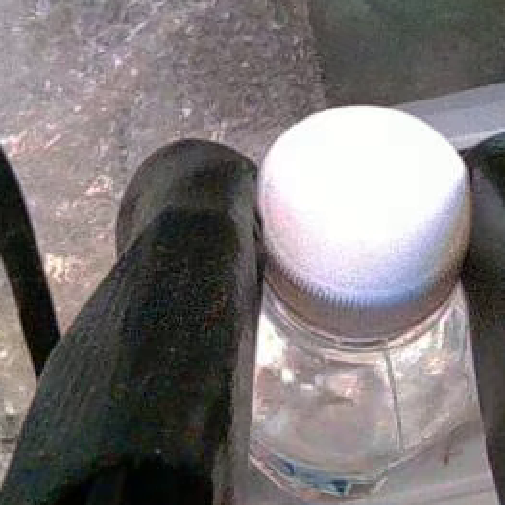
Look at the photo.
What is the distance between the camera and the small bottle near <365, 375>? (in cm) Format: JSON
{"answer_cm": 10.3}

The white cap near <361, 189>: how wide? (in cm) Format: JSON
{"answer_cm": 2.4}

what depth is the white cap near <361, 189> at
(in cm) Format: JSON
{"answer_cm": 9.0}

